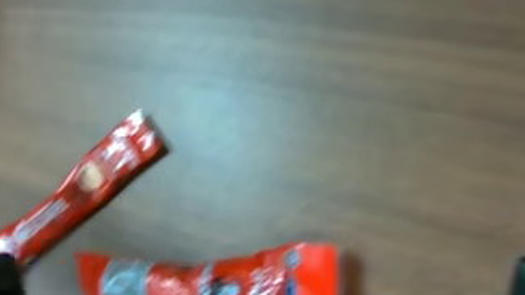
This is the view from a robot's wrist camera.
The thin red foil sachet near (130, 148) lies ahead of the gripper tips, along the gripper axis, by 22.2 centimeters.
Taken left-right from the claw, the thin red foil sachet near (130, 148) is located 9.0 centimeters left.
